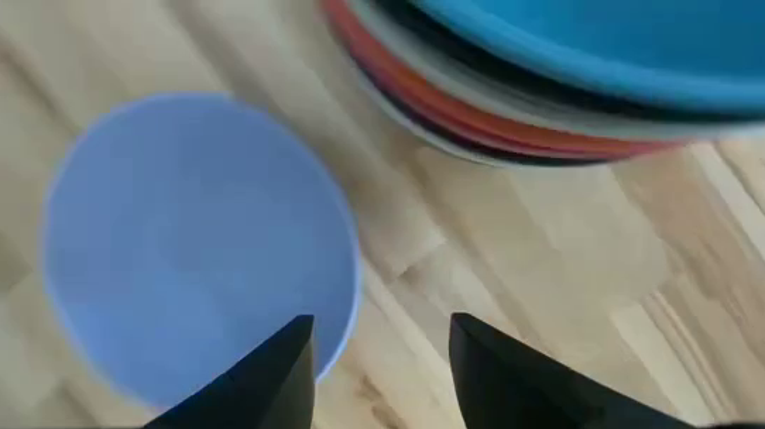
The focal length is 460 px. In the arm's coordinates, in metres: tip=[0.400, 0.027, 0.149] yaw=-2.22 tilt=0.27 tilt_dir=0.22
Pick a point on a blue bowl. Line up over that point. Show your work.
Blue bowl: pixel (202, 237)
Spot straight below the gripper: (420, 241)
Error right in the picture ≈ -0.108 m
Error up in the picture ≈ 0.005 m
Picture right, in the arm's axes = (cos(yaw), sin(yaw)) = (cos(-2.22), sin(-2.22)) = (-0.605, -0.797)
Picture up, in the arm's axes = (-sin(yaw), cos(yaw)) = (0.797, -0.605)
Move = error right × picture right + error up × picture up = -0.108 × (-0.605, -0.797) + 0.005 × (0.797, -0.605) = (0.069, 0.083) m
Target = tip + move = (0.400, 0.027) + (0.069, 0.083) = (0.469, 0.110) m
Distance to move = √(0.069² + 0.083²) = 0.108 m
Lined up already (within 0.02 m)? 0.108 ≥ 0.02, so no
